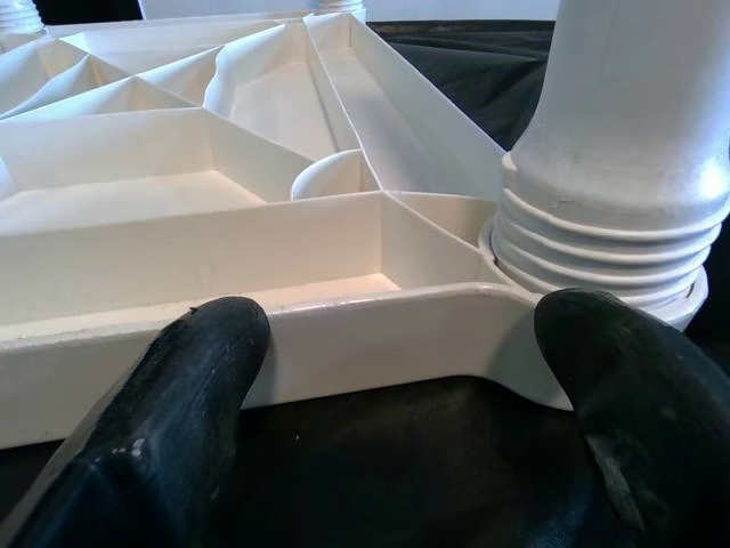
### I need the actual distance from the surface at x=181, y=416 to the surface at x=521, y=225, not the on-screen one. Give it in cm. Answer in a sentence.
My estimate is 8.1 centimeters.

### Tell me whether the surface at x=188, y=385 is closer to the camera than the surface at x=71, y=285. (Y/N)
Y

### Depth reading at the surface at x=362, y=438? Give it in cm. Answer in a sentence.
Its depth is about 11.6 centimeters.

